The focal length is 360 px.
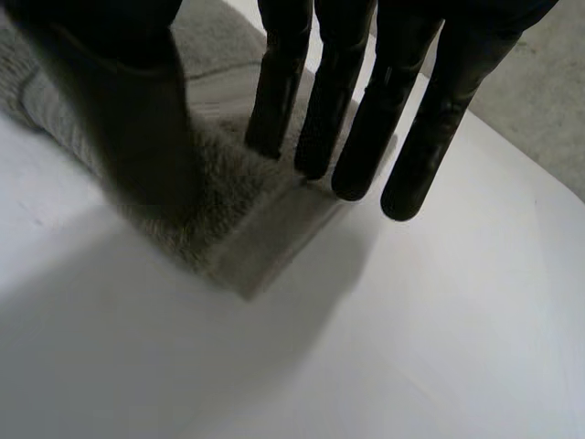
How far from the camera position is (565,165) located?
545 millimetres

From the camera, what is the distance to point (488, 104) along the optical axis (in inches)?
21.89

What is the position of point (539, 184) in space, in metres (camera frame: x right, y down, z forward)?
(0.347, -0.045, 0.495)

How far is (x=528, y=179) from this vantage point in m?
0.485

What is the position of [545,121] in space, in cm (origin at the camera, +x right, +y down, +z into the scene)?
(38.2, -14.2, 53.2)

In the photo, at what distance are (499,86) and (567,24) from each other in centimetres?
10.1

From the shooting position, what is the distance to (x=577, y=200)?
52.2 centimetres

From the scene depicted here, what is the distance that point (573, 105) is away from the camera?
0.509 meters

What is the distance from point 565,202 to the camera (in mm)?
492

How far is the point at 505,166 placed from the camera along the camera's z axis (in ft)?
1.561

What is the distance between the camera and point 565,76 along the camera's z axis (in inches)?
19.66

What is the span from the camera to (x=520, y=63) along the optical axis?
0.515m

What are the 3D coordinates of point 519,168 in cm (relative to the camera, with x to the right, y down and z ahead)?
(32.3, -6.7, 50.0)

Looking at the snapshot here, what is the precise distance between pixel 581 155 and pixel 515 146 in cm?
8.6
